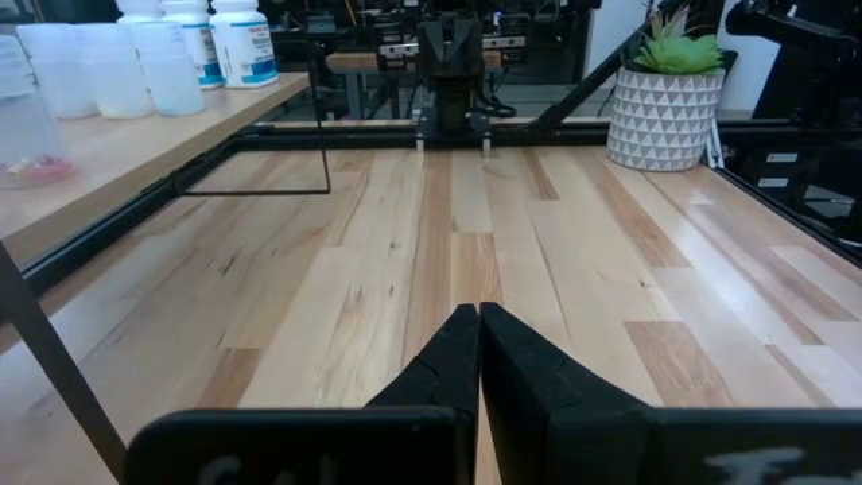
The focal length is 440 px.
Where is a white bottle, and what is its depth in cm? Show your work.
Position in the image: (240, 28)
Edges: (215, 47), (269, 36)
Size in the image = √((269 − 215)² + (47 − 36)²) = 55 px
Actual size ≈ 4.9 cm
Depth = focal length × actual size ÷ size in the image = 440 × 4.9 ÷ 55 = 39.2 cm
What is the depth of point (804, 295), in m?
0.35
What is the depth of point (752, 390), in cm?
27.2
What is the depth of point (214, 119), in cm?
30.8
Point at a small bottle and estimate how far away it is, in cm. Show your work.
Position in the image: (159, 41)
Edges: (144, 75), (190, 60)
Size in the image = √((190 − 144)² + (75 − 60)²) = 48 px
Actual size ≈ 3.4 cm
Depth = focal length × actual size ÷ size in the image = 440 × 3.4 ÷ 48 = 31.2 cm
